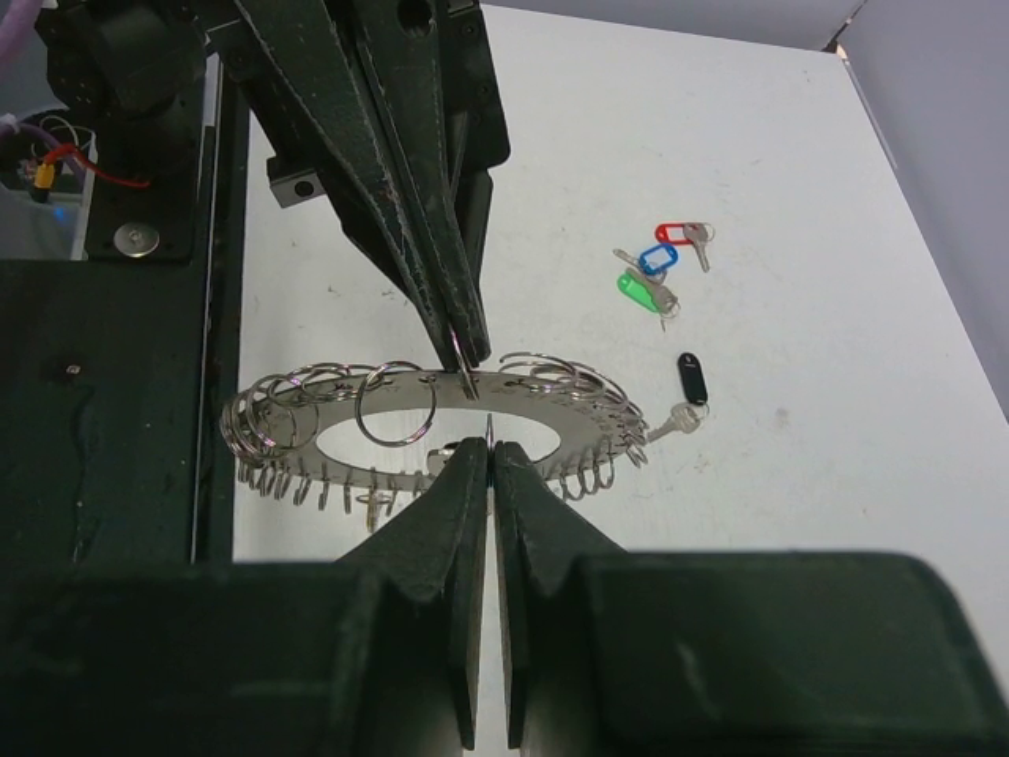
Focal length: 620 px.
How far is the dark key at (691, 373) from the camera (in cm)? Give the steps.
True size ≈ 4.6 cm
Edge pixels: (686, 353), (699, 403)
Size in the image = sqrt((699 - 686)^2 + (403 - 353)^2) = 52 px
Depth = focal length * true size / size in the image = 620 * 4.6 / 52 = 54.8 cm
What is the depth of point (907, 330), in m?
0.616
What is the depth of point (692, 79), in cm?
69.6
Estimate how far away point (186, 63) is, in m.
0.396
